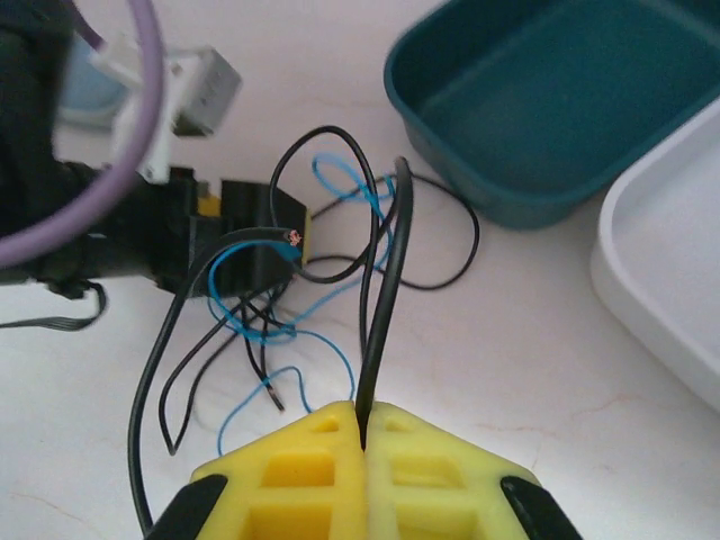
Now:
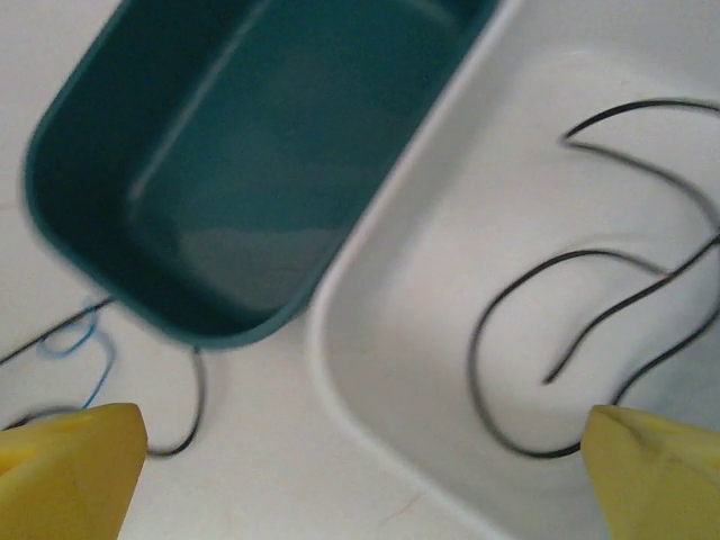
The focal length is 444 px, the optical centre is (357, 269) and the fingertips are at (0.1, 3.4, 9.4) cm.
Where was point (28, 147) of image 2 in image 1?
[404, 35]
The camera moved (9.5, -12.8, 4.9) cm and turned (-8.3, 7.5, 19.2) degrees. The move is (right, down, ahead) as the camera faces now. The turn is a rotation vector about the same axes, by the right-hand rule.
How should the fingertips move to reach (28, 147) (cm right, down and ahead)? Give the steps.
In image 1: (404, 35)
Lens distortion: small
With the camera's turn undone = (404, 35) rotated by (8.3, -7.5, -19.2) degrees = (249, -48)
Parallax in x = 249 - 28 = 221 px
Pixels from centre = 249 - 357 = -108 px
Depth = (focal length * move right - pixels from centre * move ahead) / parallax = (444 * 9.5 - (-108) * 4.9) / 221 = (4218 - (-529.2)) / 221 = 4747.2 / 221 = 21.5 cm
Right of the camera ~ -16.2 cm
Down from the camera ~ -6.0 cm
Offset = (right, down, depth) - fingertips = (-16.2, -6.0, 21.5) - (0.1, 3.4, 9.4) = (-16.3, -9.4, 12.1) cm
Between the fingers? no
